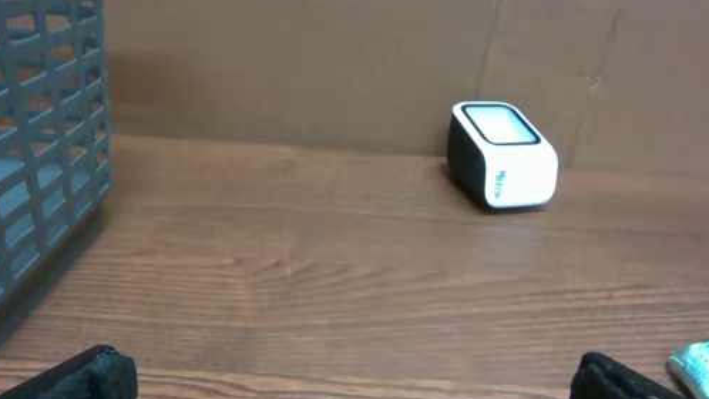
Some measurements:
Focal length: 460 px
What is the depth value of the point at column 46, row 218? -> Approx. 30.5 centimetres.
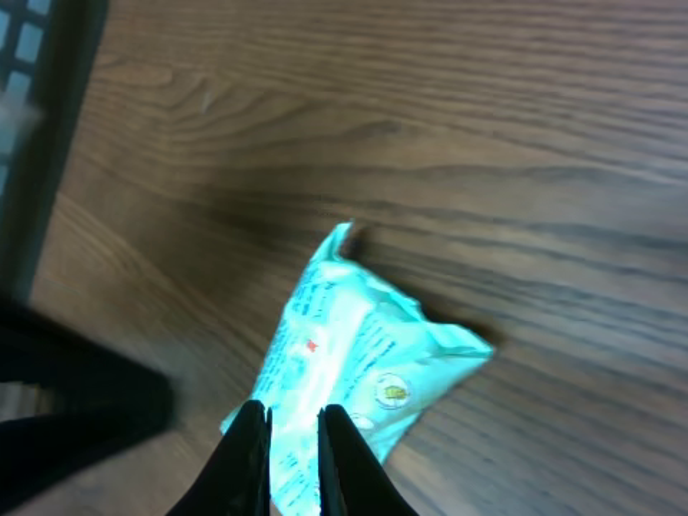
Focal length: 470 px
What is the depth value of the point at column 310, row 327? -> Approx. 17.8 centimetres.
